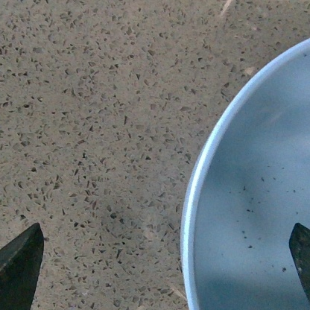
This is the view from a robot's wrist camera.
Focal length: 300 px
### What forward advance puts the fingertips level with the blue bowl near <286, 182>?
4.2 cm

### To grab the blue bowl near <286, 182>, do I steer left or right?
Right

